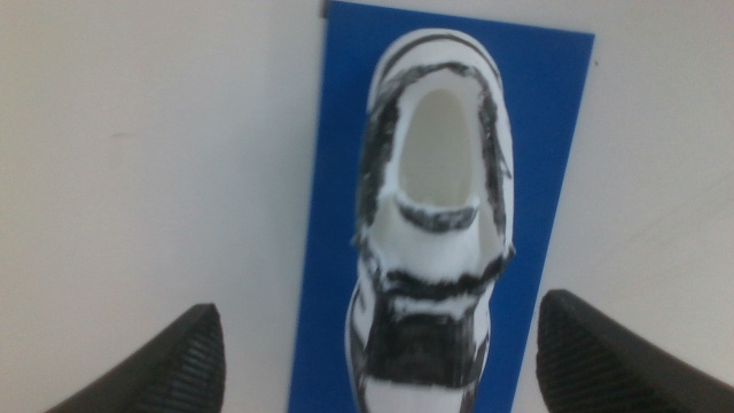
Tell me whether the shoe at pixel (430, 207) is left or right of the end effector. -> Pretty sure it's right.
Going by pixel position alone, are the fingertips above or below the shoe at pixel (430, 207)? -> The fingertips appear below the shoe at pixel (430, 207) in the photo.
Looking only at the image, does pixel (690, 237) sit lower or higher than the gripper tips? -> Pixel (690, 237) is higher in the image.
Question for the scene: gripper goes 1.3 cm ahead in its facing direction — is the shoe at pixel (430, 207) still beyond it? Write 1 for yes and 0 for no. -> 1
